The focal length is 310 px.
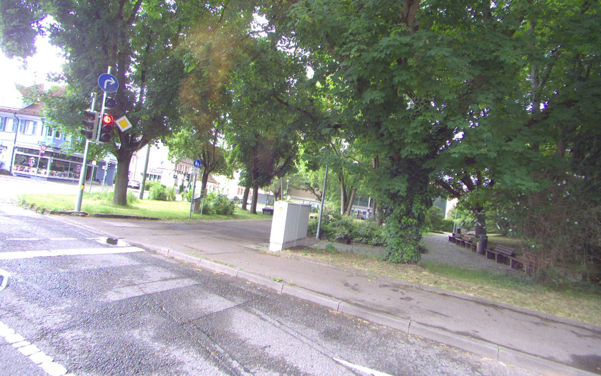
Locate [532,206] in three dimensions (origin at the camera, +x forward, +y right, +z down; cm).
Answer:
(704, 531, 40)

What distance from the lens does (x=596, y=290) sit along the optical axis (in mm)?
7591

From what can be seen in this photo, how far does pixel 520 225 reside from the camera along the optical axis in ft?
27.1

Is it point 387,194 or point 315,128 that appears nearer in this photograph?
point 387,194

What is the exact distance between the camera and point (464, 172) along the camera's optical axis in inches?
314

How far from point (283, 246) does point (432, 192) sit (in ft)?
13.9

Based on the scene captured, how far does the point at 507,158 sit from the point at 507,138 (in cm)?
47

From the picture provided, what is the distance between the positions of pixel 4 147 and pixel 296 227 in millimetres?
45652

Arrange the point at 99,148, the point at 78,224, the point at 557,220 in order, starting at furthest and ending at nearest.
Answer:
the point at 99,148 → the point at 78,224 → the point at 557,220

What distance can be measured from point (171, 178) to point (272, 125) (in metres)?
50.2

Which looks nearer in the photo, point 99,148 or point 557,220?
point 557,220

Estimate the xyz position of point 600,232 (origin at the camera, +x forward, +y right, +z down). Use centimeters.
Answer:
(616, 602, 87)

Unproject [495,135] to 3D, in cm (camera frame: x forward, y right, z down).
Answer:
(612, 384, -100)

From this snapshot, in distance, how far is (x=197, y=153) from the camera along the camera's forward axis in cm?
3049

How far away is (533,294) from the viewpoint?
6.95 m

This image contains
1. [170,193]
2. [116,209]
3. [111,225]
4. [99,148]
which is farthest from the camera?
[170,193]

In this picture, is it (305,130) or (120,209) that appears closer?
(305,130)

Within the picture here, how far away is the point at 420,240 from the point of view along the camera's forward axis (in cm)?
877

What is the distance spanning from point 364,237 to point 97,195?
684 inches

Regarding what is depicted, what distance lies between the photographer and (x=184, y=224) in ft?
44.0

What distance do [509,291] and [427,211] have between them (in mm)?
2459

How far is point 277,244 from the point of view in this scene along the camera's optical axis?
27.3ft

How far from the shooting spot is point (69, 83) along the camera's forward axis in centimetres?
1498
